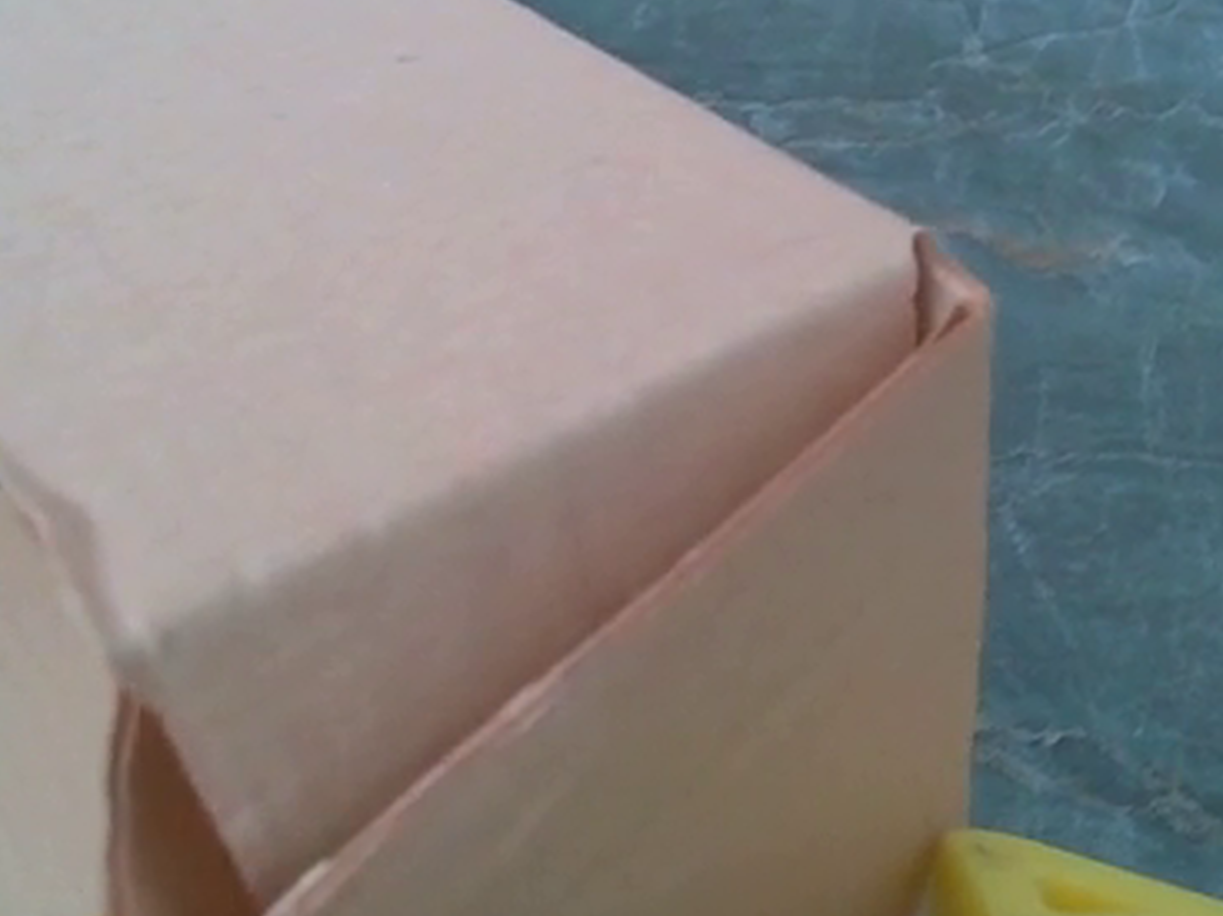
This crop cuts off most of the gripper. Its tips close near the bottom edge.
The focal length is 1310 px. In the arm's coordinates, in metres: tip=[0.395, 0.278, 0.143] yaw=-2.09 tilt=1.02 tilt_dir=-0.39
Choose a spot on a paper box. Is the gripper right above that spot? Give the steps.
Paper box: at (488, 448)
Spot straight below the gripper: (688, 892)
Gap right in the picture ≈ 0.002 m
Gap up in the picture ≈ 0.008 m
Picture right, in the arm's axes = (cos(yaw), sin(yaw)) = (cos(-2.09), sin(-2.09)) = (-0.496, -0.868)
Picture up, in the arm's axes = (-sin(yaw), cos(yaw)) = (0.868, -0.496)
Move = gap right × picture right + gap up × picture up = 0.002 × (-0.496, -0.868) + 0.008 × (0.868, -0.496) = (0.006, -0.006) m
Goal = tip + move = (0.395, 0.278) + (0.006, -0.006) = (0.401, 0.272) m
Distance to move = √(0.006² + (-0.006)²) = 0.008 m
Lined up (within 0.02 m)? 0.008 < 0.02, so yes
